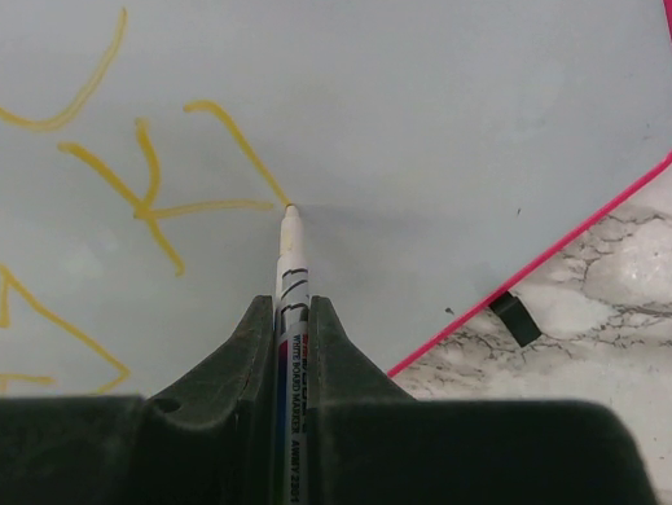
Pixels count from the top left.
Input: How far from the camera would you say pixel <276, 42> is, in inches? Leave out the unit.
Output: 5.7
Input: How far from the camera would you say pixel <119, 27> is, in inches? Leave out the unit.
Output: 5.1
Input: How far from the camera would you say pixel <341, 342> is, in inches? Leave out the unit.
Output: 4.2
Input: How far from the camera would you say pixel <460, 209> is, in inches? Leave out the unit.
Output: 8.4
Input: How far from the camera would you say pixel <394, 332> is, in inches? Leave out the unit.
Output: 10.0
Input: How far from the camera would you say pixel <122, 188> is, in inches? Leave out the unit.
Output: 6.3
